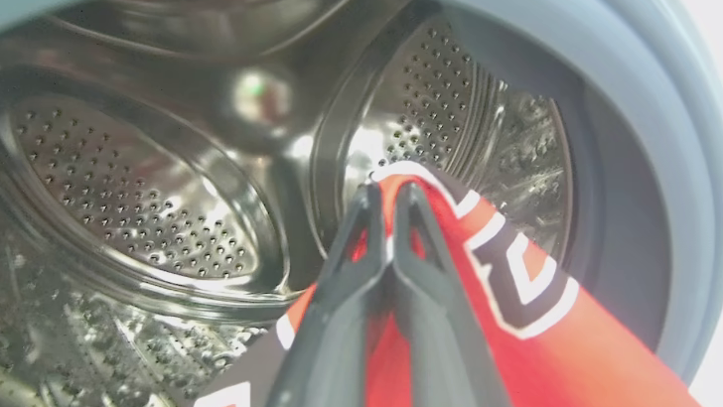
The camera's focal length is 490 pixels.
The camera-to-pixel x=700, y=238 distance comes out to 179 mm.
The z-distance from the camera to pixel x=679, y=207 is 171 mm.
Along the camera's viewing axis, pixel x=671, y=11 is 135 mm out.
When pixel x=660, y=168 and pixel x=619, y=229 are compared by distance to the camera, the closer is pixel x=660, y=168.
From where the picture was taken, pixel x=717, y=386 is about 220 mm away.
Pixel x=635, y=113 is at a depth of 146 mm.
